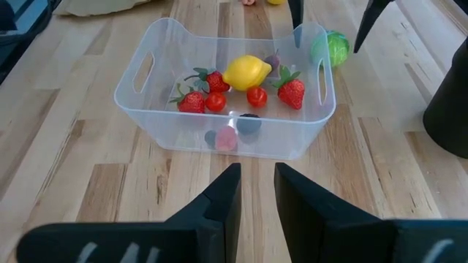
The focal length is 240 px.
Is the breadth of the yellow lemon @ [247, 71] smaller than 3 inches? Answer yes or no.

yes

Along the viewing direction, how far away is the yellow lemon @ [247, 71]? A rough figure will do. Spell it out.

eleven inches

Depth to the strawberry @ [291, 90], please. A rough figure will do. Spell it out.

eleven inches

